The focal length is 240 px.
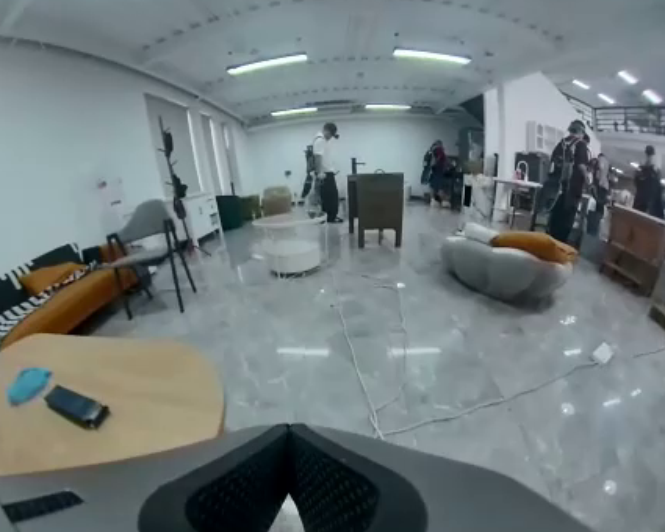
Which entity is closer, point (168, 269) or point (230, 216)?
point (168, 269)

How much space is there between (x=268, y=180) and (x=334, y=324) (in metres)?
5.55

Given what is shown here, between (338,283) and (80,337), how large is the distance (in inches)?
60.48

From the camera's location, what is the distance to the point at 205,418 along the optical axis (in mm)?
253

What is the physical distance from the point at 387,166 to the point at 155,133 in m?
5.26

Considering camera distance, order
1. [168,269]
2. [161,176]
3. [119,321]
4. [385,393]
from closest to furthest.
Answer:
[385,393]
[119,321]
[168,269]
[161,176]

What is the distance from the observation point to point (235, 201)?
13.758 ft

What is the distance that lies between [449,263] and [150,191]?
3.60m

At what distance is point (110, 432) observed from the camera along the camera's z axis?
198mm

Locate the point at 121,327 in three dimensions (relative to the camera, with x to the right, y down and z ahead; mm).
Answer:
(-1496, 391, 1237)

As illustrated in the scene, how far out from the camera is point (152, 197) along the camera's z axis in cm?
269.7

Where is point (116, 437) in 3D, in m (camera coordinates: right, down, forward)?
(-0.306, 0.238, 0.194)

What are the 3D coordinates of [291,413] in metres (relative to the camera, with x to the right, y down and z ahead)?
(-0.132, 0.521, 0.723)

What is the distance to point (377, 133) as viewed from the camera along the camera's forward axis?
5.94 metres

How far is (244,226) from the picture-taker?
14.882ft

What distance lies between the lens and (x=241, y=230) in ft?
13.43

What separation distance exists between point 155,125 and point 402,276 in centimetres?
398.6

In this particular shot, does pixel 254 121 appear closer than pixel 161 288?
No

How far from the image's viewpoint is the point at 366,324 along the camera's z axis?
1248 millimetres

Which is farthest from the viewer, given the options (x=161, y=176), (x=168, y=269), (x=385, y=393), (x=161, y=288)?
(x=161, y=176)

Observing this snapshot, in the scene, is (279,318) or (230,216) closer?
(279,318)

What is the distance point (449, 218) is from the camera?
171.26 inches

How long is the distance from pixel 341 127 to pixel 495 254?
18.760 ft
